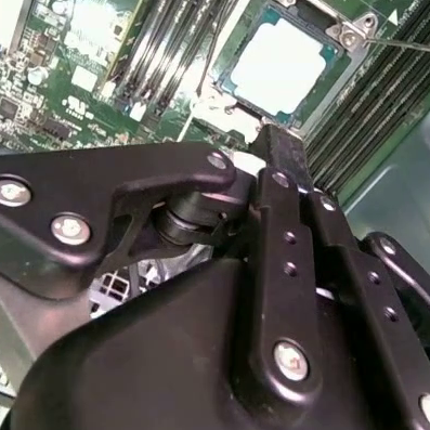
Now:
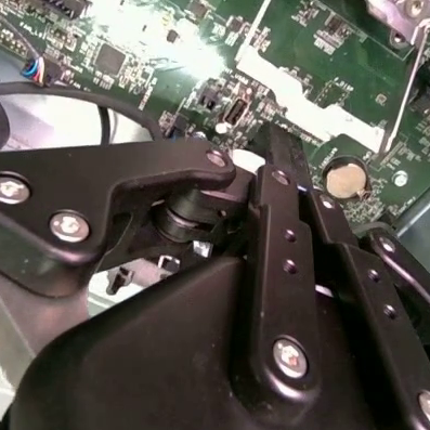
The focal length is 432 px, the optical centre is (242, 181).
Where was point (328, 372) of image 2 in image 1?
on the gripper
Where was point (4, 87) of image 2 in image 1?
hidden
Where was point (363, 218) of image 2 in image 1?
hidden
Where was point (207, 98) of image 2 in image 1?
hidden
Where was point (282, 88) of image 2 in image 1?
hidden
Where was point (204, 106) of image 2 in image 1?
hidden
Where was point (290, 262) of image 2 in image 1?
on the gripper
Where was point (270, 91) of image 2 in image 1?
hidden
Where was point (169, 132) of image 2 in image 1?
hidden
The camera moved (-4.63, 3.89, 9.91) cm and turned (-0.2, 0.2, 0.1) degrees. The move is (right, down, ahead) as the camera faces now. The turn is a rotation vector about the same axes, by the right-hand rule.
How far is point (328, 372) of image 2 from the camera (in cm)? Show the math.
Match in image 1: it moves with the camera, so can't triangulate
Depth: about 7.3 cm
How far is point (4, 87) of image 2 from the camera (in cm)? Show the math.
Match in image 1: hidden, so can't triangulate
Depth: about 18.4 cm
